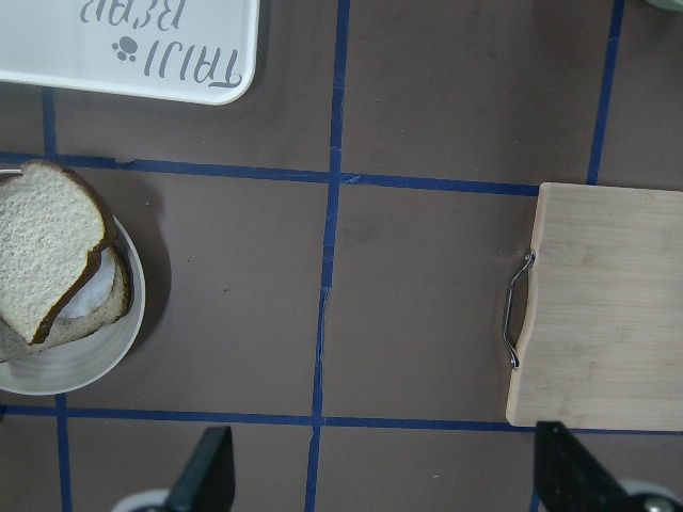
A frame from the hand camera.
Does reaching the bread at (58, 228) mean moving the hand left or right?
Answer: Left!
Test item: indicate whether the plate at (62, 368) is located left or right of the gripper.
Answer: left
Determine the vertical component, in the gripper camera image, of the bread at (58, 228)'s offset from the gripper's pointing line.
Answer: Offset is 5.3 cm up.
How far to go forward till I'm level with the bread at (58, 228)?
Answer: 24.3 cm.
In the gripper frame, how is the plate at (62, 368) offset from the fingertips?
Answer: Move 26.9 cm left, 7.7 cm down and 28.3 cm forward.
